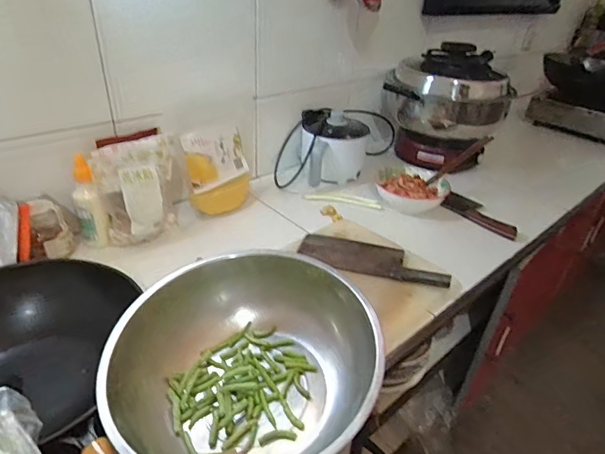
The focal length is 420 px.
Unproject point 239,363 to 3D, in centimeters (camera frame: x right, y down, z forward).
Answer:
(-8.5, 18.5, 56.5)

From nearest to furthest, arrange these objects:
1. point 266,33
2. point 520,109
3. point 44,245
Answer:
1. point 44,245
2. point 266,33
3. point 520,109

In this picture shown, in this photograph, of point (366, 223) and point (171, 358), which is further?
point (366, 223)

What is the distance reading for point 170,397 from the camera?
1.723ft

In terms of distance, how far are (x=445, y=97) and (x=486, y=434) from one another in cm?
96.9

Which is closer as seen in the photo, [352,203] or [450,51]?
[352,203]

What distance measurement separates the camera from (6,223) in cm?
65.6

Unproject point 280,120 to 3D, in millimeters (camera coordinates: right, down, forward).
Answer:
(-57, -276, 1077)

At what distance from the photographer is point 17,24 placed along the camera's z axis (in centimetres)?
64.6

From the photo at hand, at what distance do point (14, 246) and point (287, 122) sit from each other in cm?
66.5

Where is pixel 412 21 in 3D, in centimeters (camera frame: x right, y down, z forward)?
(34.3, -64.2, 129.5)

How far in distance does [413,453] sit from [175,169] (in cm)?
93.3

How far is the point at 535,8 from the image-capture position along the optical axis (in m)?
1.81

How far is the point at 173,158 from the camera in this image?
2.635 ft

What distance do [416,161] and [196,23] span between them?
2.279ft

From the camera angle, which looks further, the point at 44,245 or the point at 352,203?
the point at 352,203

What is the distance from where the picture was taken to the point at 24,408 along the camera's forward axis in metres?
0.36

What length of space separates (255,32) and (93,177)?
1.490 feet

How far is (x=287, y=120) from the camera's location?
1084 millimetres

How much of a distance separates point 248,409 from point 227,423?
29 millimetres

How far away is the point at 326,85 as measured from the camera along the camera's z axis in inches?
43.37

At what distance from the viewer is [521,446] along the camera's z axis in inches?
51.27

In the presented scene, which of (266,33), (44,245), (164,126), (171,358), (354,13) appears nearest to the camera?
(171,358)
